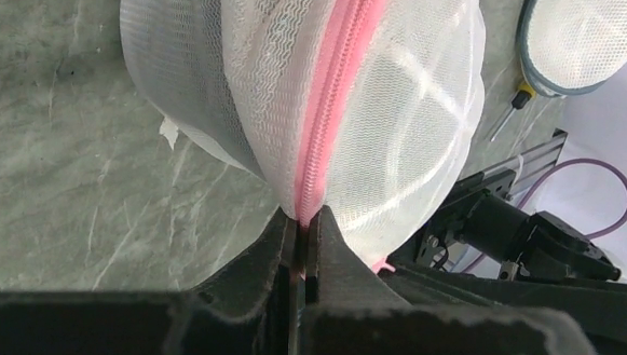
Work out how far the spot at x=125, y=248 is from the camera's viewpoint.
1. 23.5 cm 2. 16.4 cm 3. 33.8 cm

1

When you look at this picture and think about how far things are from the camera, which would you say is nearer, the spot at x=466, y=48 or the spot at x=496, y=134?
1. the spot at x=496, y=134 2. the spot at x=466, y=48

2

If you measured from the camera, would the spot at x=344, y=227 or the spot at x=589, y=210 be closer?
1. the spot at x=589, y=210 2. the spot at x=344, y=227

2

